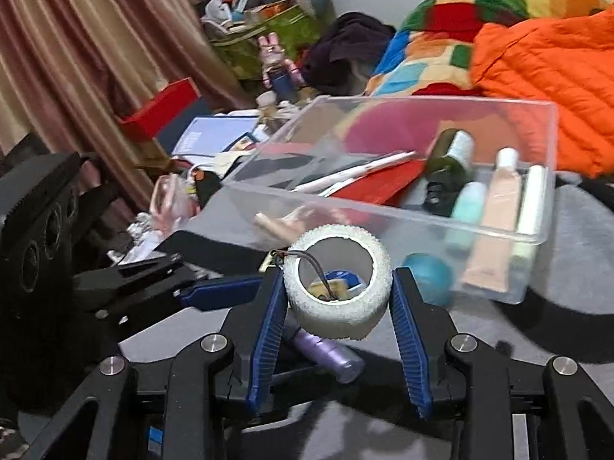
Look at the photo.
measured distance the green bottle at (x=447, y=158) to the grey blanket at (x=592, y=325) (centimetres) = 18.0
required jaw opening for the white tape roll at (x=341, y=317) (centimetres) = 3.5
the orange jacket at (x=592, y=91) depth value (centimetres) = 38.2
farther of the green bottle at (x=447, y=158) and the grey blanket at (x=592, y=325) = green bottle
